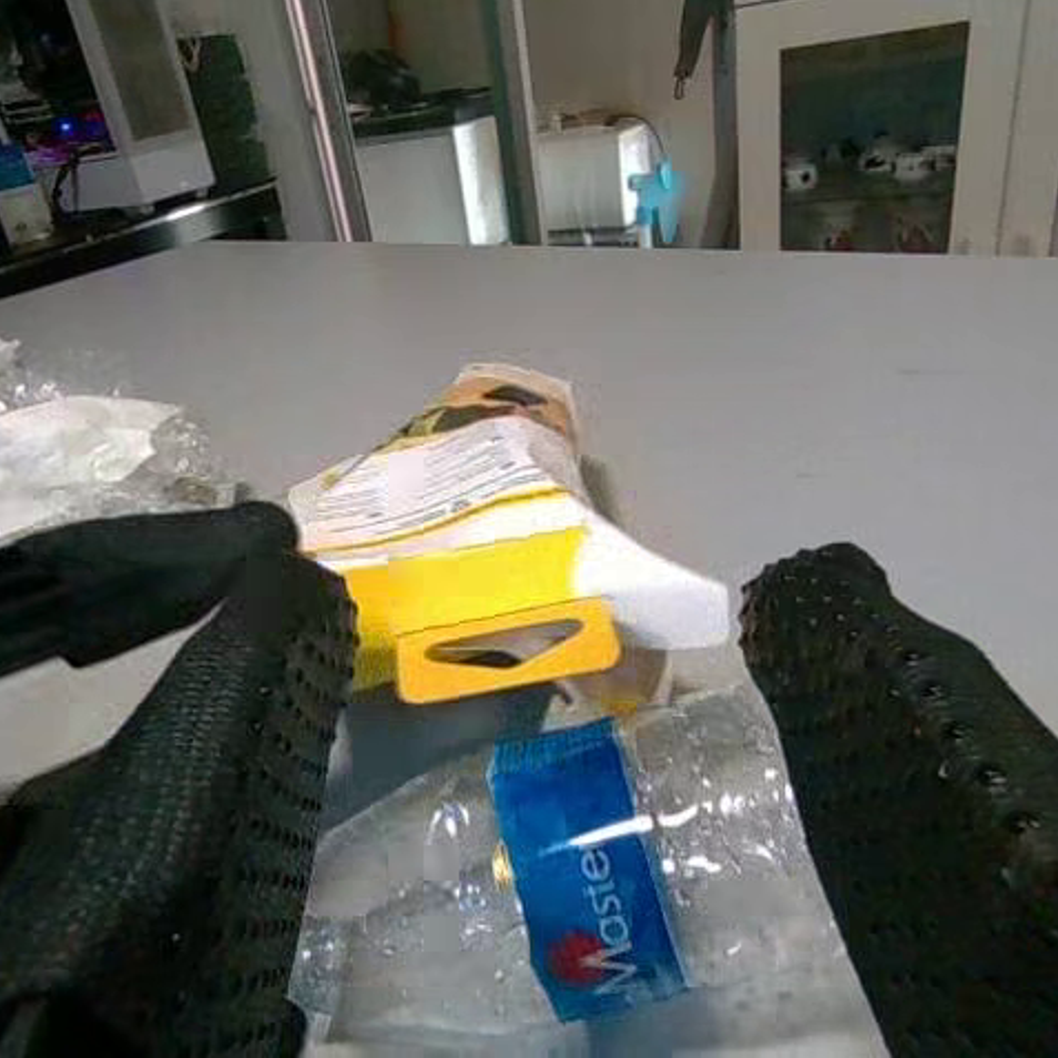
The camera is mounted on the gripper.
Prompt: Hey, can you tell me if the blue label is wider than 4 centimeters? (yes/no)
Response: No

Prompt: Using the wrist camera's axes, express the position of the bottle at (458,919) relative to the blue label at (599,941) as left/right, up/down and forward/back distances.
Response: Left by 2.3 centimeters, up by 0.0 centimeters, forward by 0.8 centimeters

